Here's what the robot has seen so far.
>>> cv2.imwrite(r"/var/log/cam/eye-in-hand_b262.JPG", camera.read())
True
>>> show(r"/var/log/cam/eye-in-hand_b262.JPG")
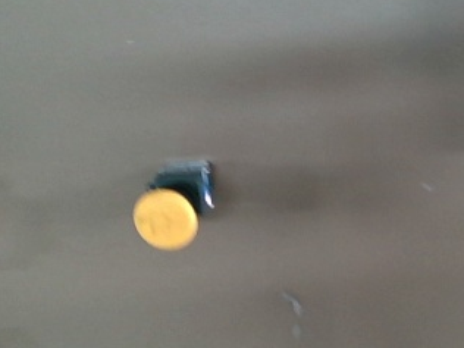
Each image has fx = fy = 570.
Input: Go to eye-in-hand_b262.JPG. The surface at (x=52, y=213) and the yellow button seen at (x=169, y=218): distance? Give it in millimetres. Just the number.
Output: 137
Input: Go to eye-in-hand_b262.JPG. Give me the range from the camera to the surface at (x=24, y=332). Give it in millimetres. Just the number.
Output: 491
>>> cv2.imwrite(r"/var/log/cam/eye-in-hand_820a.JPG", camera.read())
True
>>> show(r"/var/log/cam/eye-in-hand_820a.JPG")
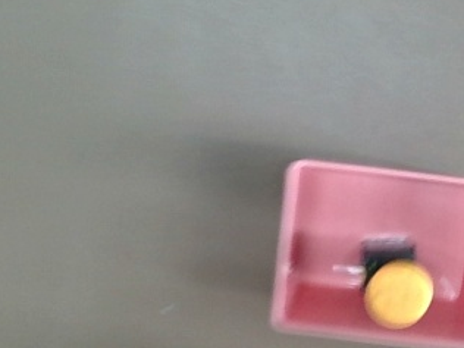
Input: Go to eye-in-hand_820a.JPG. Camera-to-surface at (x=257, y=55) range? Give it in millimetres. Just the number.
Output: 410
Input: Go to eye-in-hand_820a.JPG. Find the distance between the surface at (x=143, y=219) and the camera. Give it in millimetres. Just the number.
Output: 438
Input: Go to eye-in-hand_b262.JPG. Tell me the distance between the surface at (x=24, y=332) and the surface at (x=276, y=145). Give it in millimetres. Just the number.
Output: 266
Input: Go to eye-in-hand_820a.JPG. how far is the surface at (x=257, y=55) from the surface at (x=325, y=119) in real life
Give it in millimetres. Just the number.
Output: 67
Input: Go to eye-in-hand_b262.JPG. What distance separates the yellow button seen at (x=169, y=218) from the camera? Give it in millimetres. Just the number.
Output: 359
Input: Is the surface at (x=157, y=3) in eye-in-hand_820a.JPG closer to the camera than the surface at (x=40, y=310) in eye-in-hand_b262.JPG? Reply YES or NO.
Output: YES
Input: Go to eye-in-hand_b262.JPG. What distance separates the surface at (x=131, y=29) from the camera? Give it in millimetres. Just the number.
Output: 404
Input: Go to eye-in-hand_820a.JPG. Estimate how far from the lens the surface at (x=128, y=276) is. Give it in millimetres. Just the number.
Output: 445
